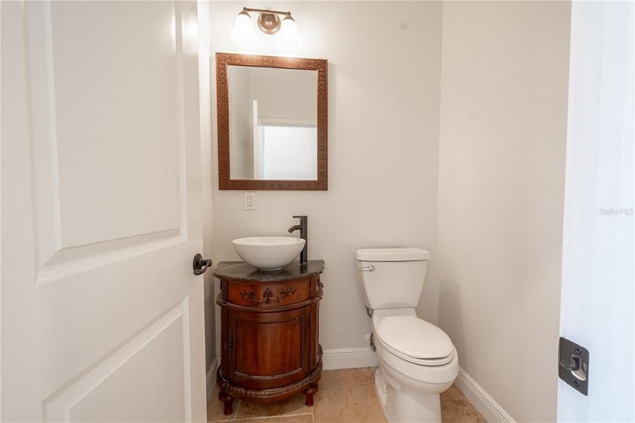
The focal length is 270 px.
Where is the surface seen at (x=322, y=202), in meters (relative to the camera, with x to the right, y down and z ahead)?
(0.04, -0.06, 1.84)

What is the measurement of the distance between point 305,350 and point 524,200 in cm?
131

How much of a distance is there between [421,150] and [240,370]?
1.75 m

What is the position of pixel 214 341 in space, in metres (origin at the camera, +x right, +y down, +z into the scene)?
(-0.67, 0.85, 1.80)

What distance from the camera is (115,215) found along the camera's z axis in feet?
1.82

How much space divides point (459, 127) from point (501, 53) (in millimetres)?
434

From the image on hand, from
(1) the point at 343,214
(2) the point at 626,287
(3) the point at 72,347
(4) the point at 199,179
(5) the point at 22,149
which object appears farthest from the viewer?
(1) the point at 343,214

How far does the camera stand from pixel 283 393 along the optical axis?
142 cm

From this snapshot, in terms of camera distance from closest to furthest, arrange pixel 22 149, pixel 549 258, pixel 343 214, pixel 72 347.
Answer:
1. pixel 22 149
2. pixel 72 347
3. pixel 549 258
4. pixel 343 214

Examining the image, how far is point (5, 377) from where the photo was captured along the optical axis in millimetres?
358

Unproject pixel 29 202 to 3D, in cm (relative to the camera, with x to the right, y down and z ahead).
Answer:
(-41, -1, 39)

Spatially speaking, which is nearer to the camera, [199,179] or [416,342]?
[199,179]

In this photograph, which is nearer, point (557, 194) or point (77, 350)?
point (77, 350)

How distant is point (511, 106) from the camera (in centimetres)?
130

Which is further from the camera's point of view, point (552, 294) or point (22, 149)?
point (552, 294)

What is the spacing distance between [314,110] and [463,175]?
1019 mm

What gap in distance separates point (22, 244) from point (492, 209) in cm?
169

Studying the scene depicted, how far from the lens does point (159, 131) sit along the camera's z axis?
0.70 metres

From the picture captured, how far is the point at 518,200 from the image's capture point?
1271 millimetres

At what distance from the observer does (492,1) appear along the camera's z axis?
141 centimetres

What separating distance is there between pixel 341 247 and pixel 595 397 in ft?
5.07

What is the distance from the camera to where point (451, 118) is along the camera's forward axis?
5.83 ft

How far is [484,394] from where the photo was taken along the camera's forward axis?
1.47m
